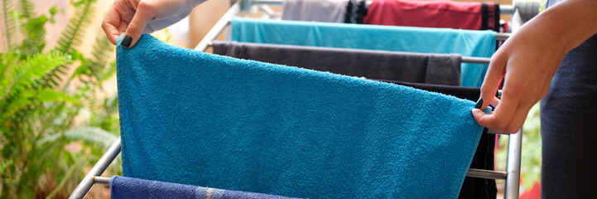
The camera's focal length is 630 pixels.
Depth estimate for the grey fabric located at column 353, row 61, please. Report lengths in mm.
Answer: I'd estimate 1078 millimetres.
